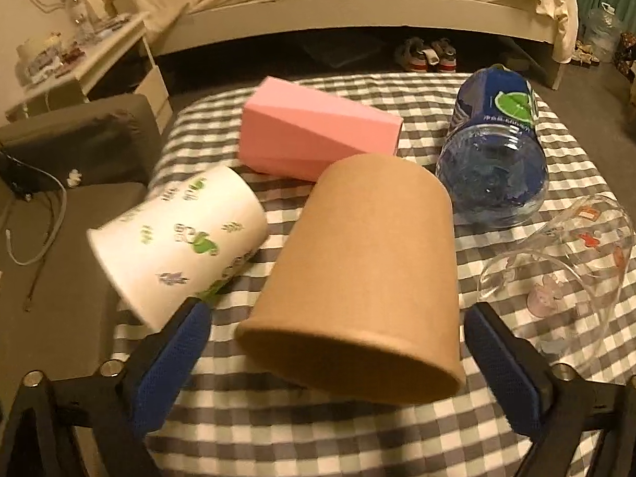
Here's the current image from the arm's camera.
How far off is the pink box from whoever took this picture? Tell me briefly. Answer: Depth: 18.0 cm.
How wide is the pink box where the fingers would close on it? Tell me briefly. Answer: Roughly 5.7 cm.
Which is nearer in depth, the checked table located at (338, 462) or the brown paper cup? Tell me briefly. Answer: The closer one is the brown paper cup.
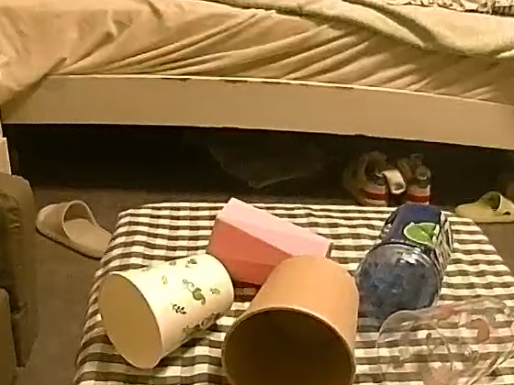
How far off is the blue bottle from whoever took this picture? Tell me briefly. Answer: Depth: 42.7 cm.
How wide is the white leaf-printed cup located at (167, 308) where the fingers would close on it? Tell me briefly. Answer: Roughly 6.2 cm.
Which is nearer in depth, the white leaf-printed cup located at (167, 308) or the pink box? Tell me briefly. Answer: The closer one is the white leaf-printed cup.
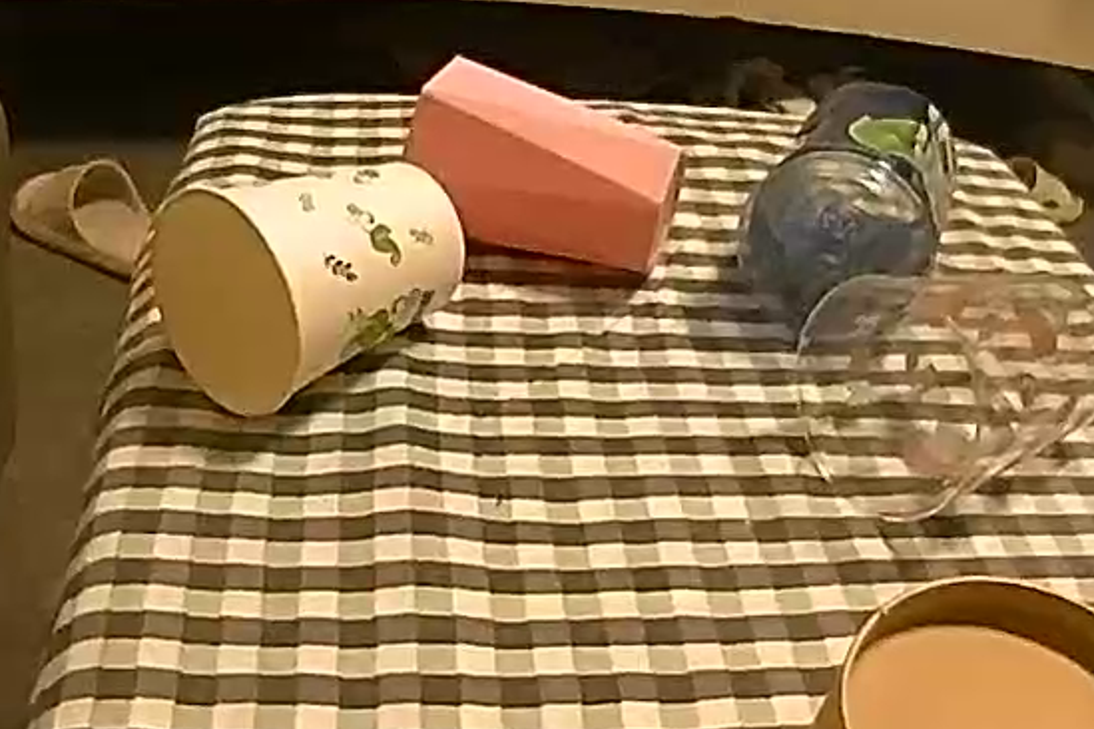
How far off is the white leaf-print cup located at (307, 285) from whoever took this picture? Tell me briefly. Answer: Depth: 34.1 cm.
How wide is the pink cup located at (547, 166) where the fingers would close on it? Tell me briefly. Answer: Roughly 6.0 cm.
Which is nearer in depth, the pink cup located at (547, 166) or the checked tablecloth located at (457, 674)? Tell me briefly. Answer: The closer one is the checked tablecloth.
